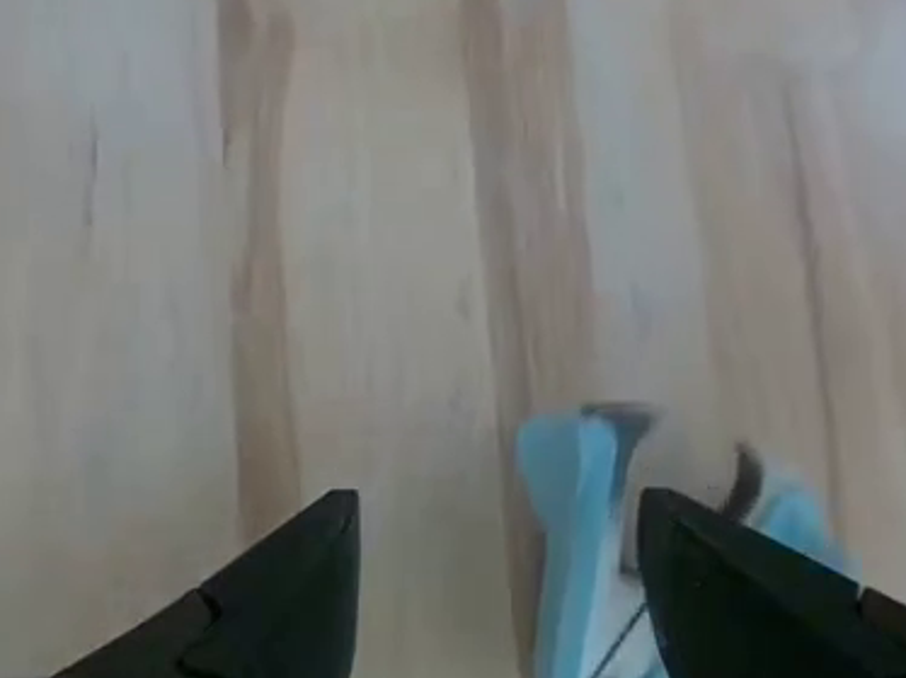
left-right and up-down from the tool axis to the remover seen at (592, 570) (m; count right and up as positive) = [0.018, -0.020]
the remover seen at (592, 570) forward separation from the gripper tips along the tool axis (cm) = 1.7
